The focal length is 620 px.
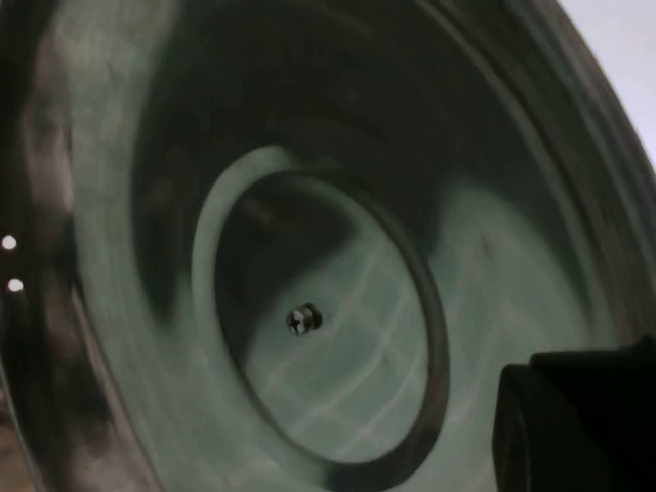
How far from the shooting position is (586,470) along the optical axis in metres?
0.08

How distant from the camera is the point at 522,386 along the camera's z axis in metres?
0.10

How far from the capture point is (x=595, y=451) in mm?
81

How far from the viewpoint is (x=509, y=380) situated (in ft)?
0.34

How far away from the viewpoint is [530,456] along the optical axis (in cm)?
8.0

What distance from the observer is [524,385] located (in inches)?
3.96

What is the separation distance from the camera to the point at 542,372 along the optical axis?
106mm

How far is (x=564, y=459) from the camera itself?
79mm
